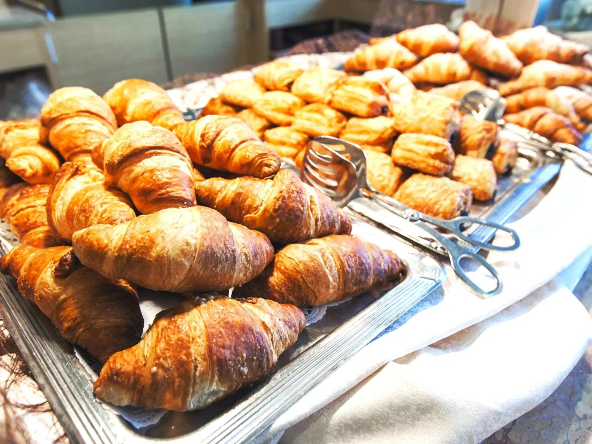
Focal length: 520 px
In this picture, how far from the camera is the croissant seen at (x=201, y=353)?
11 inches.
How far from the camera would you say point (x=177, y=322) is?
11 inches, roughly.
Is it the chocolate filled pastry seen at (x=435, y=196) or point (x=294, y=92) that's closer to the camera?
The closer one is the chocolate filled pastry seen at (x=435, y=196).
Could you check which is nearer to the camera, point (x=173, y=266) or the metal serving tongs seen at (x=352, y=184)?
It looks like point (x=173, y=266) is nearer.
